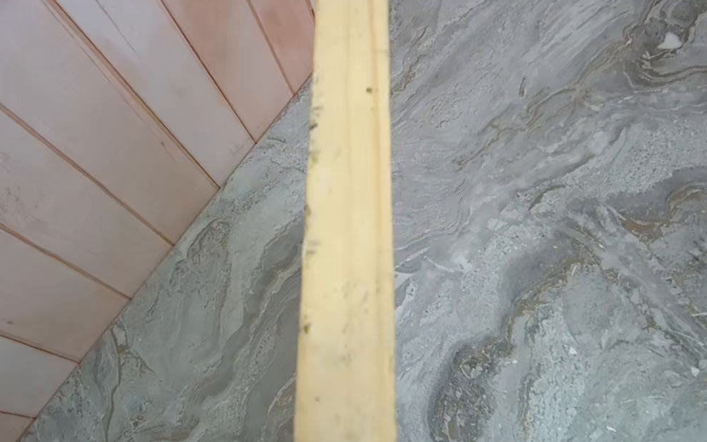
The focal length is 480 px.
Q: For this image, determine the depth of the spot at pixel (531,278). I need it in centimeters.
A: 42.8 cm.
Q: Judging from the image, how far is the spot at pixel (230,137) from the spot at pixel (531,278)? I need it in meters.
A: 0.333 m.
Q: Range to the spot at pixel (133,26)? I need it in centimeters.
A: 39.4 cm.
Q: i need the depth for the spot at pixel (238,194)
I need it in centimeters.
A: 52.6 cm.
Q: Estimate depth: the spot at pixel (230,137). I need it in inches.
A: 20.7 in.
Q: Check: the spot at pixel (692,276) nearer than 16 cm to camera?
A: No.
